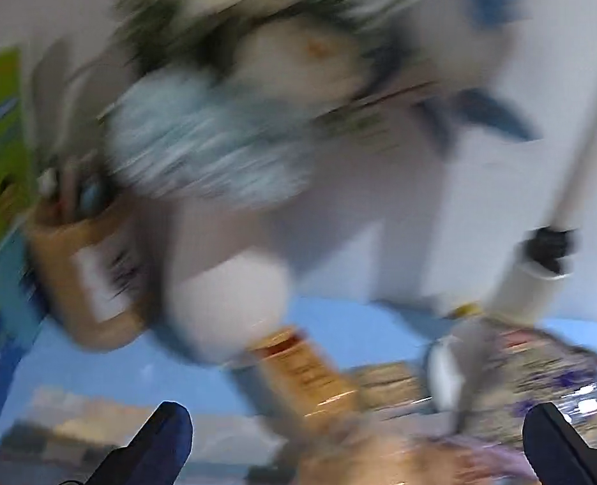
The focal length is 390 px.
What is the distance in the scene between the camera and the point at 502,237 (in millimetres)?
301

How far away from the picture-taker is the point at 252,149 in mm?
166

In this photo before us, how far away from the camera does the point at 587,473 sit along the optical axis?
0.056m

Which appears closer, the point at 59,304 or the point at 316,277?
the point at 59,304

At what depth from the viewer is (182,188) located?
0.576 feet

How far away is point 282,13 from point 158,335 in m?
0.270

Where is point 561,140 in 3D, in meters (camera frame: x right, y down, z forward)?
(0.193, -0.084, 0.240)

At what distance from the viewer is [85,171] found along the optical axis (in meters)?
0.266

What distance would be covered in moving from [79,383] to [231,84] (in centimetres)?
26.0

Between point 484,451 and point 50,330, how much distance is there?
1.237 ft

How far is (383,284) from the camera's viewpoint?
1.143 feet

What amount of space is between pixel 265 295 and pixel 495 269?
211mm

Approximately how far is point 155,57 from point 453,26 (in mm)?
177

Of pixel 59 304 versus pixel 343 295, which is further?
pixel 343 295

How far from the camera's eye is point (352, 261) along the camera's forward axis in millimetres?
336

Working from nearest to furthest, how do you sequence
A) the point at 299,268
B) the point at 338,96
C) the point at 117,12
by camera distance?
the point at 338,96 → the point at 117,12 → the point at 299,268

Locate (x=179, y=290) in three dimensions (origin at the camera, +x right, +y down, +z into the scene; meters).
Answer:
(-0.080, 0.030, 0.252)

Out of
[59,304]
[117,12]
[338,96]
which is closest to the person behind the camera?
[338,96]

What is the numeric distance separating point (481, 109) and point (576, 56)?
0.092m

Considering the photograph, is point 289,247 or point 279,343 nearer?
point 279,343

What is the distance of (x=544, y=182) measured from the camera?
0.263 m

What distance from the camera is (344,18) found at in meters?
0.164

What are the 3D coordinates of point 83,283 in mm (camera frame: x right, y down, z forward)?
(-159, 25, 258)
